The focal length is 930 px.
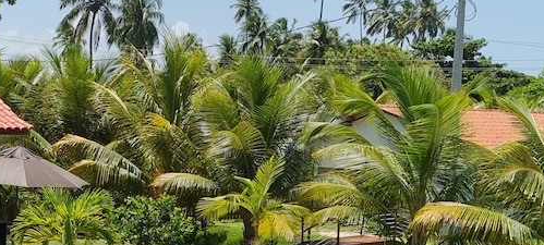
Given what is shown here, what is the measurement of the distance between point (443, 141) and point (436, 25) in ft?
189

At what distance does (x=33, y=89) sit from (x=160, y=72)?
3.69 m

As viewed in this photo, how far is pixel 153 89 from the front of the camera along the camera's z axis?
2381cm

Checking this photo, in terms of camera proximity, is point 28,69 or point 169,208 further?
point 28,69

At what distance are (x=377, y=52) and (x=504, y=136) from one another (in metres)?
22.8

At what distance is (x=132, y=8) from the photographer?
200 feet

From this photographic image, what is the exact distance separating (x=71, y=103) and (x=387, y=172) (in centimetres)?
1010

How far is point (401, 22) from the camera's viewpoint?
74231 millimetres

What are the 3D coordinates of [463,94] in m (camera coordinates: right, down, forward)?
(3.29, -0.48, 16.96)

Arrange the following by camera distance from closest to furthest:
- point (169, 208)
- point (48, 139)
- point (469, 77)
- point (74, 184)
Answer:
1. point (74, 184)
2. point (169, 208)
3. point (48, 139)
4. point (469, 77)

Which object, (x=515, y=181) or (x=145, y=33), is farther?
(x=145, y=33)

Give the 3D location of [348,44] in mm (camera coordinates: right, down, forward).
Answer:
(4802, -5037, 61869)

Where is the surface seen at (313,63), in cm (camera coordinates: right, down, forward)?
(251, -368, 5990)

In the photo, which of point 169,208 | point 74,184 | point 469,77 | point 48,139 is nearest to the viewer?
point 74,184

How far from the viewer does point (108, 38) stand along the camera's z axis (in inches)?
2391

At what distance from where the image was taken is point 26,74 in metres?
25.3

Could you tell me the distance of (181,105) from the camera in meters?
23.6

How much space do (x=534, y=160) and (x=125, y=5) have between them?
155 ft

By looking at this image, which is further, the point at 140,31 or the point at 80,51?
the point at 140,31

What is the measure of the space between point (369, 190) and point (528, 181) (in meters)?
2.94

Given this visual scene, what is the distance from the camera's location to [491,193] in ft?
56.3

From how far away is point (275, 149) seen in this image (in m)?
21.4

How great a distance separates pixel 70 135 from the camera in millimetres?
23638
